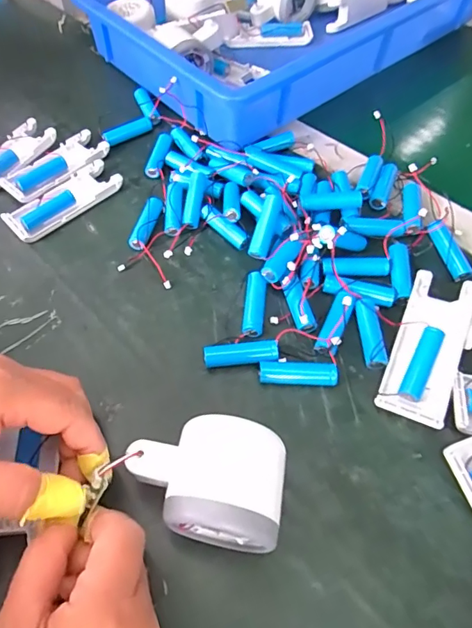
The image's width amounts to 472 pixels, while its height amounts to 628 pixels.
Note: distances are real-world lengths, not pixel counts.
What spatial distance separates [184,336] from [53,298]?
0.108m

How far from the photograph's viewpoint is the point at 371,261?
14.34 inches

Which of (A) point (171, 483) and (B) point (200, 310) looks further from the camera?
(B) point (200, 310)

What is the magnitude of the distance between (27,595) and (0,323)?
0.632 feet

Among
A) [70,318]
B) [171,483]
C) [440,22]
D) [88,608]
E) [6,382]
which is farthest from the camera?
[440,22]

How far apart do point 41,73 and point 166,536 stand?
1.702 feet

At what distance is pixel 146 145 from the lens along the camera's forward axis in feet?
1.432

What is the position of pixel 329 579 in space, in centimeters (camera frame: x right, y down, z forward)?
(4.8, 13.9, 26.8)

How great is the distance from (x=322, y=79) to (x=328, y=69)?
0.037 feet

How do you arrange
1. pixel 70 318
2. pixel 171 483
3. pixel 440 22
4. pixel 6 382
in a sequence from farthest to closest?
pixel 440 22 > pixel 70 318 > pixel 171 483 > pixel 6 382

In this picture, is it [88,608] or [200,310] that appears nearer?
[88,608]

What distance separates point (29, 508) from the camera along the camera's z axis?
21.3cm

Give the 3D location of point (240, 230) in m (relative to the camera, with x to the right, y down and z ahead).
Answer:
(0.003, -0.070, 0.376)

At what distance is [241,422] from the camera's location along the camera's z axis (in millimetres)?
256

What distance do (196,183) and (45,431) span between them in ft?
0.818

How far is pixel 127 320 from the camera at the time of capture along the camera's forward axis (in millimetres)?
346

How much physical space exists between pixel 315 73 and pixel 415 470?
0.329 m

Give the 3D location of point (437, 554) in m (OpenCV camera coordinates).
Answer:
(0.108, 0.128, 0.277)

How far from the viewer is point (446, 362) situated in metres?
0.319

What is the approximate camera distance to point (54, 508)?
22.1cm

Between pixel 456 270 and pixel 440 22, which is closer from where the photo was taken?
pixel 456 270

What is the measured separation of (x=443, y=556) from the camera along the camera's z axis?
10.90 inches

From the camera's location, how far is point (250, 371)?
327 millimetres
